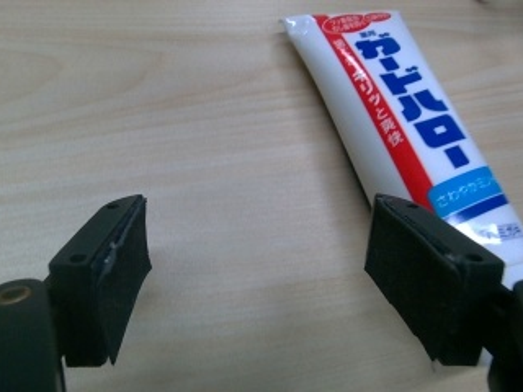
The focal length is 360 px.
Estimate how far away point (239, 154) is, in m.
0.147
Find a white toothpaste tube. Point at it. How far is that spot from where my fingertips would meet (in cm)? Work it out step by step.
Where the fingertips would meet: pixel (254, 219), depth ≈ 11.4 cm
White toothpaste tube: pixel (417, 159), depth ≈ 12.0 cm
Ahead = object depth - fingertip depth = 12.0 - 11.4 = 0.6 cm
Right of the fingertips ≈ 5.6 cm
Down from the fingertips ≈ -2.0 cm
Total distance = √(ahead² + right² + down²) = √(0.6² + 5.6² + (-2.0)²) = 6.0 cm
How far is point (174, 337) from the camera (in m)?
0.122
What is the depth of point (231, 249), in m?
0.134
